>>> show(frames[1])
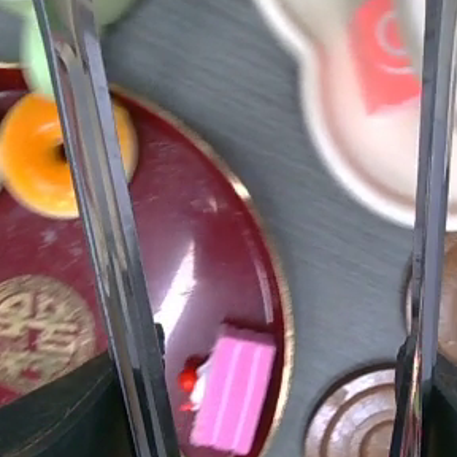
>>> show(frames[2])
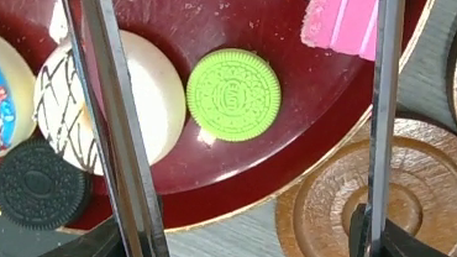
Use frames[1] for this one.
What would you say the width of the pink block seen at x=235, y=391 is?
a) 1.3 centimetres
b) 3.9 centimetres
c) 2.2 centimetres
b) 3.9 centimetres
